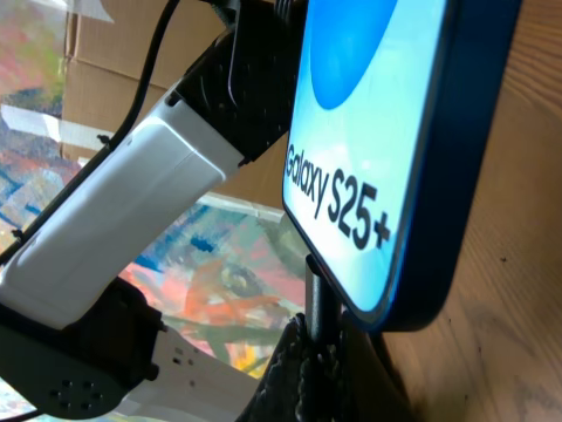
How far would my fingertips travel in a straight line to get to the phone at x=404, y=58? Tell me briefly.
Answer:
The distance from the fingertips to the phone at x=404, y=58 is 0.07 metres.
